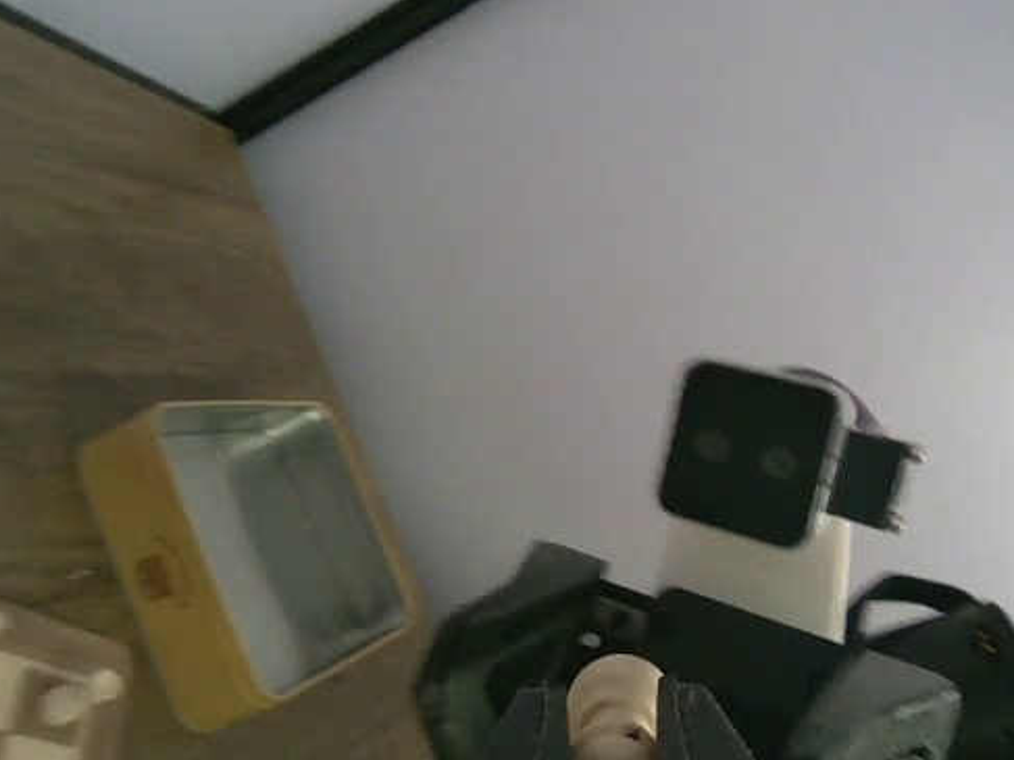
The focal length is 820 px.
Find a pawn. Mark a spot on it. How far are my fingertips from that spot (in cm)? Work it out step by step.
Where the fingertips would meet: at (613, 733), depth ≈ 9.5 cm
Pawn: at (65, 704), depth ≈ 35.6 cm
Ahead = object depth - fingertip depth = 35.6 - 9.5 = 26.1 cm
Right of the fingertips ≈ -24.0 cm
Down from the fingertips ≈ 8.4 cm
Straight-line distance = √(ahead² + right² + down²) = √(26.1² + (-24.0)² + 8.4²) = 36.4 cm
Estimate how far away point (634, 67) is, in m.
0.76
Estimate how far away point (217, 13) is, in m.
0.70
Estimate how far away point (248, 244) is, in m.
0.73
